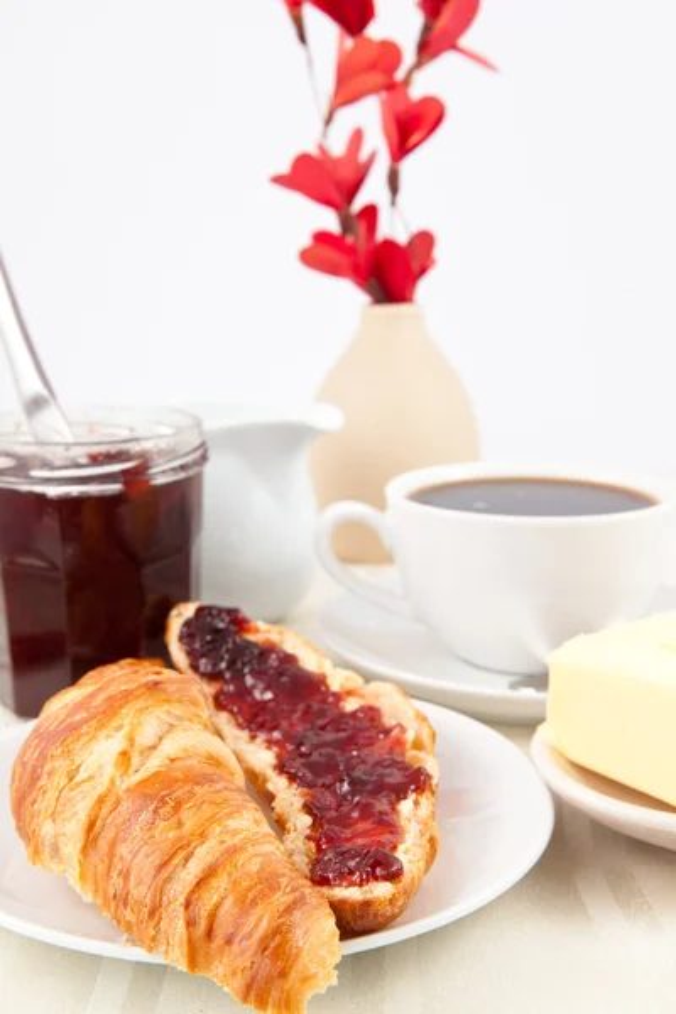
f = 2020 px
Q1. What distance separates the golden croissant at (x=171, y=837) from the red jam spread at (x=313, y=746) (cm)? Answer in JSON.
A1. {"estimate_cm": 8.5}

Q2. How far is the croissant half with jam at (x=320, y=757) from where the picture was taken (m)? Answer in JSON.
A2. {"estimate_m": 0.627}

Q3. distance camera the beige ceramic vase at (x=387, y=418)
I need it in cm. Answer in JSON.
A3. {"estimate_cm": 89.1}

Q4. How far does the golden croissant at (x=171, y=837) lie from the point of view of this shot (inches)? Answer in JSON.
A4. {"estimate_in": 22.1}

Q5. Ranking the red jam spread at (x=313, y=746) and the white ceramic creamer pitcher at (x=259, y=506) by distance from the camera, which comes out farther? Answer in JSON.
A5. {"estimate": "white ceramic creamer pitcher"}

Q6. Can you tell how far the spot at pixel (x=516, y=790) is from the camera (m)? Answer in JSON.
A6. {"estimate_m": 0.623}

